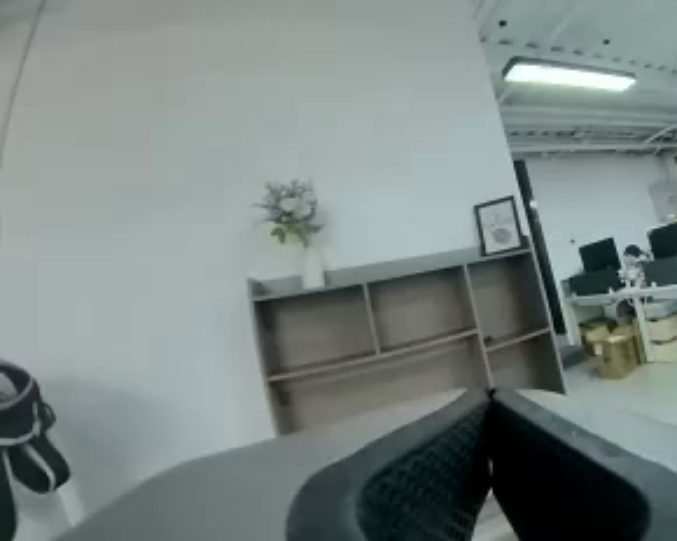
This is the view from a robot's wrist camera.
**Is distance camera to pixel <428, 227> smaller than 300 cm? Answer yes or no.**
Yes.

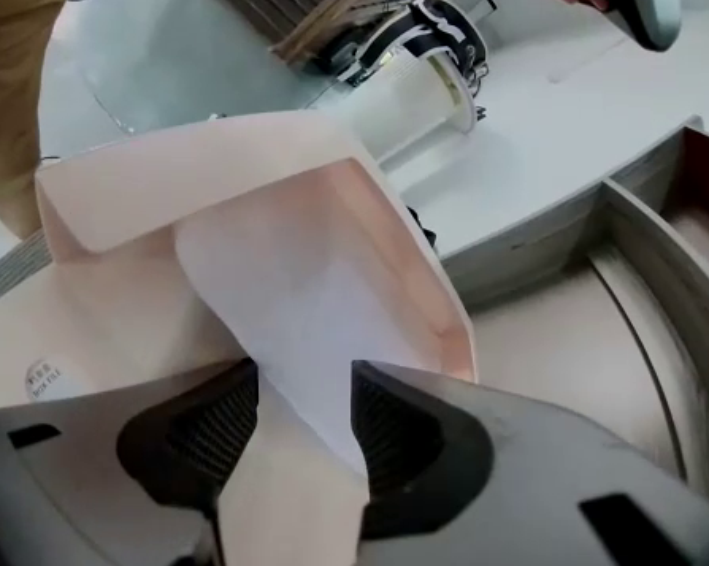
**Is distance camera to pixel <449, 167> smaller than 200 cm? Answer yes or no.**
Yes.

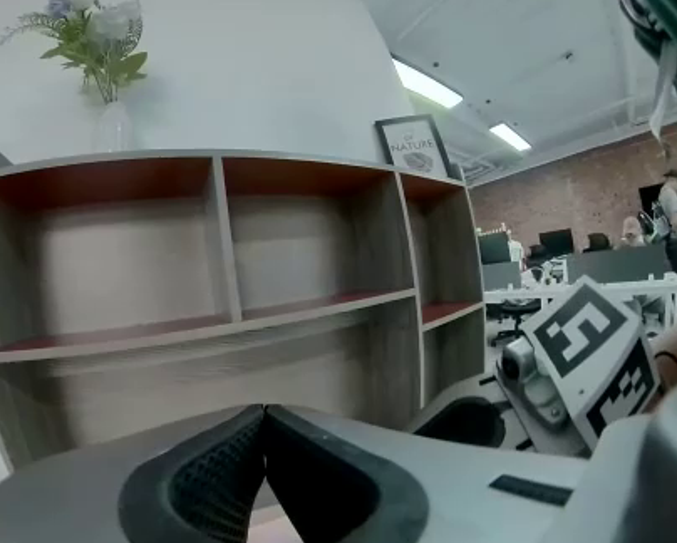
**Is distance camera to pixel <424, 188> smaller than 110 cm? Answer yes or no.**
Yes.

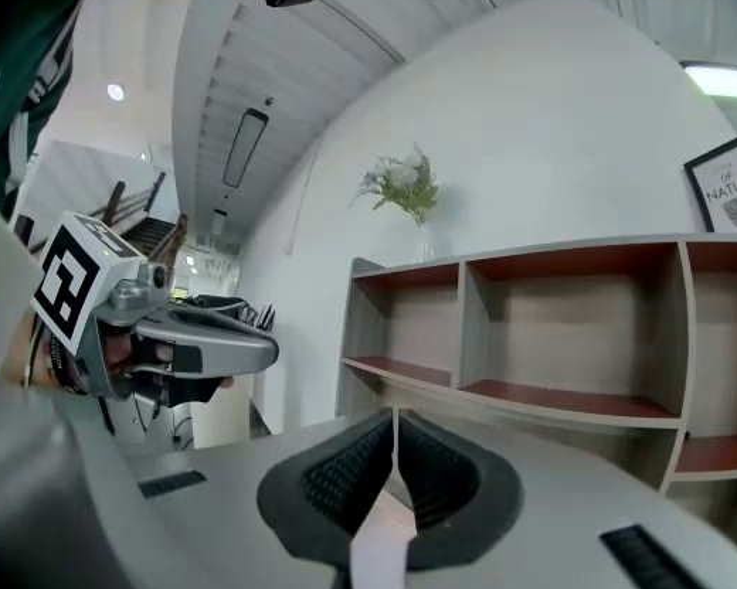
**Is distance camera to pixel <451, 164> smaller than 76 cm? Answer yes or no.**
Yes.

